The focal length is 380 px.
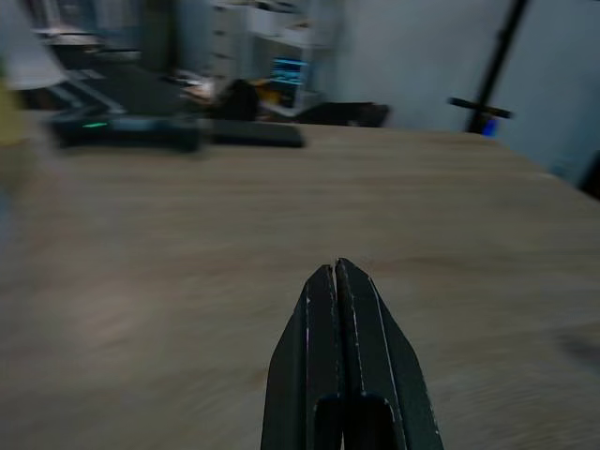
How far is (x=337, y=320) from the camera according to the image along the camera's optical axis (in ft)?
0.272

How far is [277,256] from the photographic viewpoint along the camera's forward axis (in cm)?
33.5

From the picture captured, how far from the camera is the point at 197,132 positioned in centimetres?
49.8

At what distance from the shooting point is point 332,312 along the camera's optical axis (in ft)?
0.277

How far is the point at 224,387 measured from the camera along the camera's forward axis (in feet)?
0.731

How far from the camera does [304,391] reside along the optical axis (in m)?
0.068

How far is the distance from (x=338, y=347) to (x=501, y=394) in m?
0.217

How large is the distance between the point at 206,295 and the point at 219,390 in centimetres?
8.0

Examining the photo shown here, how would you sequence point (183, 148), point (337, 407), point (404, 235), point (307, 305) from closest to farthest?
point (337, 407), point (307, 305), point (404, 235), point (183, 148)

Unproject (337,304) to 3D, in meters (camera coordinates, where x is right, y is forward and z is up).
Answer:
(0.008, 0.088, -0.018)

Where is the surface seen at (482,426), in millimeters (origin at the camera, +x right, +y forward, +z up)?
(102, 220, -116)

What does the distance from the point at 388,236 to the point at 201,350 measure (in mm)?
215

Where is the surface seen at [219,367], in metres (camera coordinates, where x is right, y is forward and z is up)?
(-0.051, 0.234, -0.087)

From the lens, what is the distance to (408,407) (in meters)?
0.065

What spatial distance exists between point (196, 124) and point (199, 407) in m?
0.382

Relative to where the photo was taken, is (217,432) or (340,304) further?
(217,432)

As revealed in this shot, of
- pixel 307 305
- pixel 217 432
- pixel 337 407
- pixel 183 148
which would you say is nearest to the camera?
pixel 337 407

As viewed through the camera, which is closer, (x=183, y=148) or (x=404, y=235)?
(x=404, y=235)

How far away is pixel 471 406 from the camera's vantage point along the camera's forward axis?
0.230m

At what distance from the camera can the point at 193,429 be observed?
0.200 meters

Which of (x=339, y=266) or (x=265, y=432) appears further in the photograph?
(x=339, y=266)
